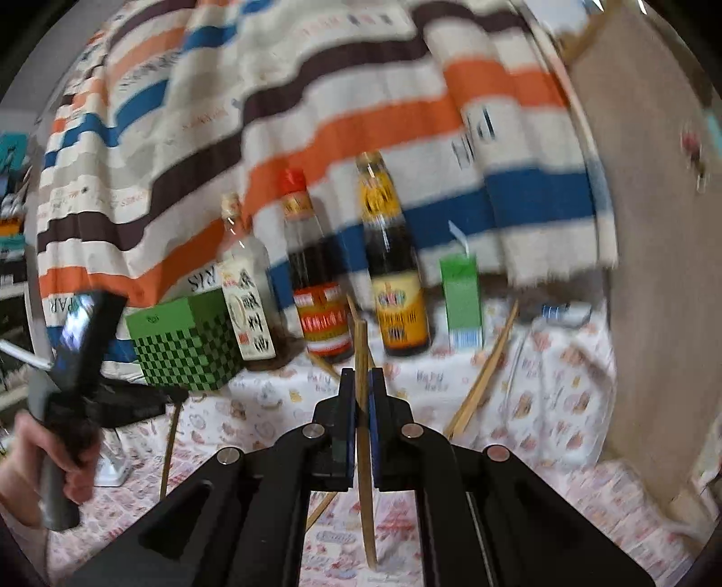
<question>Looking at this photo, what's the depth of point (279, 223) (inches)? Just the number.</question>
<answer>13.8</answer>
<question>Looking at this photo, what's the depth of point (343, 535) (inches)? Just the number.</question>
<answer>8.5</answer>
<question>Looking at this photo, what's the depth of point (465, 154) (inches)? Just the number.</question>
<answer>11.9</answer>
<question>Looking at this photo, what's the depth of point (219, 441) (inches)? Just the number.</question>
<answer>14.7</answer>
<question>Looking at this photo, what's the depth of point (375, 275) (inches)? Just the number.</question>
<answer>12.4</answer>
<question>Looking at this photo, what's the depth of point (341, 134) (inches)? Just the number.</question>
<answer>11.8</answer>
